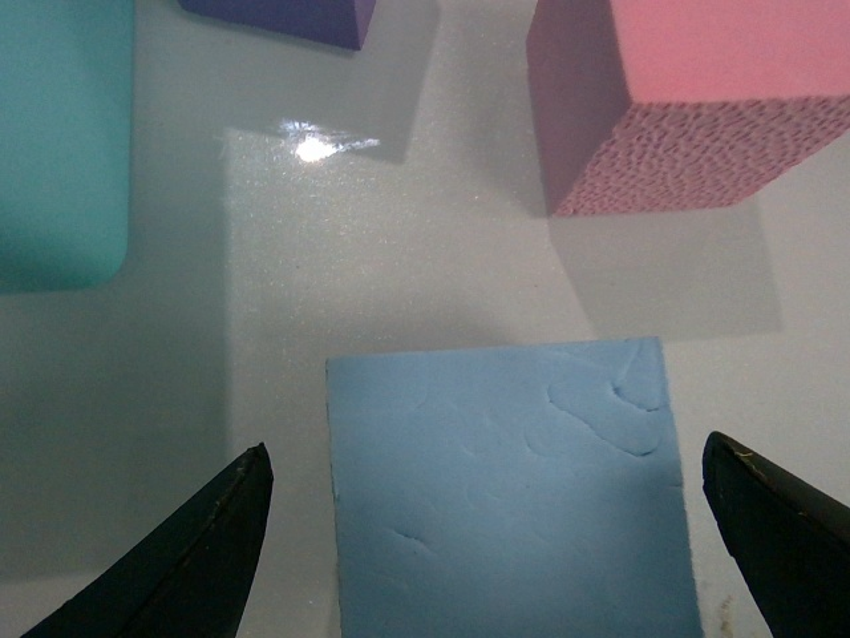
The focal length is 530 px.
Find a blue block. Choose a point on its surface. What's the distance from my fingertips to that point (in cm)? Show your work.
Where the fingertips would meet: pixel (470, 438), depth ≈ 10.2 cm
Blue block: pixel (509, 477), depth ≈ 8.9 cm
Ahead = object depth − fingertip depth = 8.9 − 10.2 = -1.3 cm
Right of the fingertips ≈ 0.5 cm
Down from the fingertips ≈ 0.4 cm
Straight-line distance = √(ahead² + right² + down²) = √((-1.3)² + 0.5² + 0.4²) = 1.4 cm
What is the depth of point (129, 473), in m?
0.14
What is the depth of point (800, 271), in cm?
16.7
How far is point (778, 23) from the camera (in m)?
0.11
